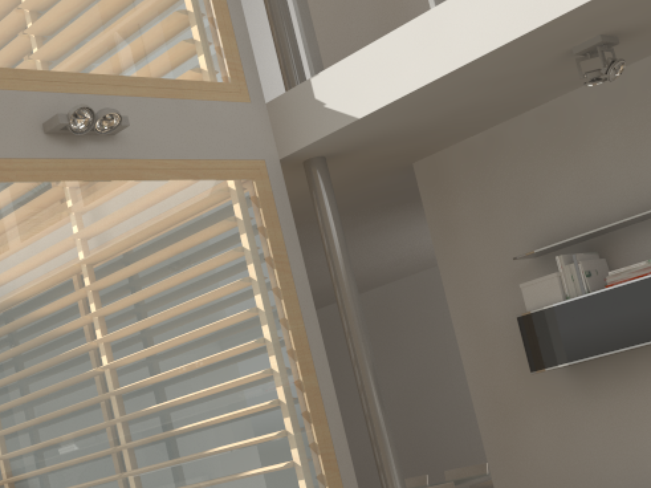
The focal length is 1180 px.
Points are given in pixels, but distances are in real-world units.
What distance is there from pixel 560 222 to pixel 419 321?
5725 mm

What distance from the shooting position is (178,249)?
5384mm

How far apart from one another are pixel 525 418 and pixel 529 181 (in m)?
1.28

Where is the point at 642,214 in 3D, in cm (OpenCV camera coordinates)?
(150, -14, 559)

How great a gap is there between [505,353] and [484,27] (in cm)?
205

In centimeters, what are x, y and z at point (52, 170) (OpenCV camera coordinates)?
(-116, -31, 504)

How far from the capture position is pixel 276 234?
19.2 feet

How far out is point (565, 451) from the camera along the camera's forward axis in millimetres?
6169

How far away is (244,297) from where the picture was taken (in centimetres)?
557

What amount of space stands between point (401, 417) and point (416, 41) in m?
7.20

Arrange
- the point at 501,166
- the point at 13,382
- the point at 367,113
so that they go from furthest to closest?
1. the point at 501,166
2. the point at 367,113
3. the point at 13,382

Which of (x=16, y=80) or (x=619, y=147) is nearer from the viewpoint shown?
(x=16, y=80)

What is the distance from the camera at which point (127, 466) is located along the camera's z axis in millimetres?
4856

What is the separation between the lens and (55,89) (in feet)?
17.0

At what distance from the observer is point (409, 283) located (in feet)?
38.9

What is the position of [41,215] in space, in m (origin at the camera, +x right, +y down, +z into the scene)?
(-1.18, -0.12, 4.93)

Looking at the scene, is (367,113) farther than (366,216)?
No

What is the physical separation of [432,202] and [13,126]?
2613mm

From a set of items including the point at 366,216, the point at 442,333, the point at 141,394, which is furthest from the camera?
the point at 442,333

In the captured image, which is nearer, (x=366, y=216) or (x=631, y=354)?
(x=631, y=354)

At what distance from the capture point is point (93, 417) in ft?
15.8

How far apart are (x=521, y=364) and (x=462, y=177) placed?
3.58 ft

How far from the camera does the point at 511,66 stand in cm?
537
